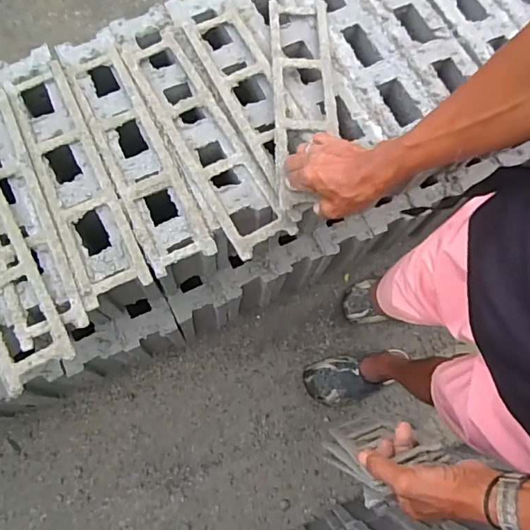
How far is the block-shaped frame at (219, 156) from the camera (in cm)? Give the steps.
Edges: (181, 25), (288, 235)
Physical size ≈ 34.1 cm
Size in the image = √((288 - 181)² + (235 - 25)²) = 236 px
Focal length ≈ 470 px
Depth = focal length · physical size / size in the image = 470 · 34.1 / 236 = 67.9 cm
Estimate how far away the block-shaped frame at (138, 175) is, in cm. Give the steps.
Edges: (86, 44), (183, 259)
Physical size ≈ 34.1 cm
Size in the image = √((183 - 86)² + (259 - 44)²) = 236 px
Depth = focal length · physical size / size in the image = 470 · 34.1 / 236 = 67.9 cm
